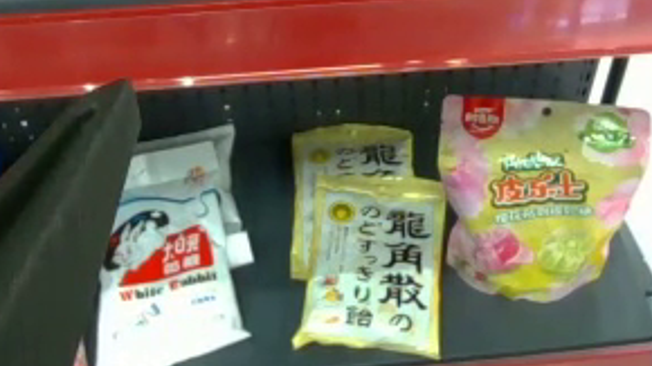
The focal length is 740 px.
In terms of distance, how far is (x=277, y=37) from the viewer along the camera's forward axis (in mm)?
363

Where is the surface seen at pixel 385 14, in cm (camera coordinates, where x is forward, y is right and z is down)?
(36.0, 2.9, -8.1)

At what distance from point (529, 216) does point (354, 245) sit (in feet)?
0.570

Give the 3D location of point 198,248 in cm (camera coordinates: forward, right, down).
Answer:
(73.1, -11.9, 6.2)

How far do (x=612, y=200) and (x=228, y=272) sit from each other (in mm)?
354

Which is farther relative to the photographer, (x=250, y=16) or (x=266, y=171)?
(x=266, y=171)

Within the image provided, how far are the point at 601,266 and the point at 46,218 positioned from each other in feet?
2.259

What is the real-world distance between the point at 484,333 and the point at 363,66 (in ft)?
1.319

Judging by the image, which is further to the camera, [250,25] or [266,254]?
[266,254]

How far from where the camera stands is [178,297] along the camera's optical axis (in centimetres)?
71.2

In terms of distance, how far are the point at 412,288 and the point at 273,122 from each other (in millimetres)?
257

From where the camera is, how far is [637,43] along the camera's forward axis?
37.8 cm

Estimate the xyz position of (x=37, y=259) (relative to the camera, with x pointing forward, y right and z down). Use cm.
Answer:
(9.1, -3.4, 0.9)

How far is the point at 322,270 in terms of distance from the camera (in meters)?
0.723

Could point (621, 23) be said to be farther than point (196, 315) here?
No

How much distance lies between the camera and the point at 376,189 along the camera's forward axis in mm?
778

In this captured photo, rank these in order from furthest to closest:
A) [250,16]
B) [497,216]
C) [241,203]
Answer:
[241,203] → [497,216] → [250,16]

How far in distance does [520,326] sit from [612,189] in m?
0.159

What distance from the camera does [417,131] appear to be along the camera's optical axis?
2.818ft

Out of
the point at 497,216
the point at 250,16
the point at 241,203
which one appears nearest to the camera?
the point at 250,16

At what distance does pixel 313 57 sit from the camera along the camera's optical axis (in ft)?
1.211

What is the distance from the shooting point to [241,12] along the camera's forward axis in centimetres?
35.7

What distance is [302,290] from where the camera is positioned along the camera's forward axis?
0.741m
